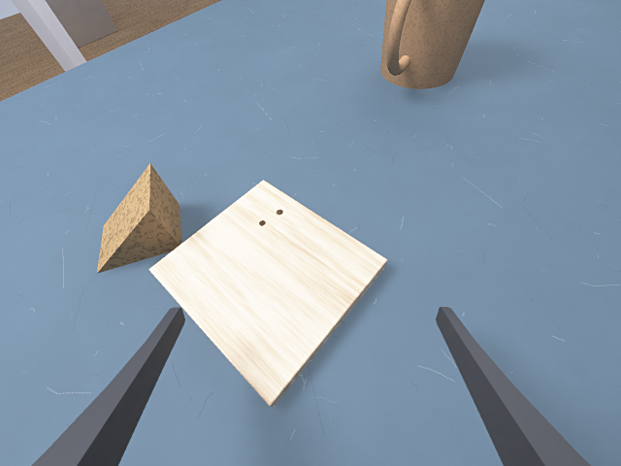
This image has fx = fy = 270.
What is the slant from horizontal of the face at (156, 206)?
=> 90°
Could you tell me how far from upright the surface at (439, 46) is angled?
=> 3°
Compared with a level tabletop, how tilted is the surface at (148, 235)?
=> 90°
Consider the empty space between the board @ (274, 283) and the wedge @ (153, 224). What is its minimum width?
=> 0.2 inches
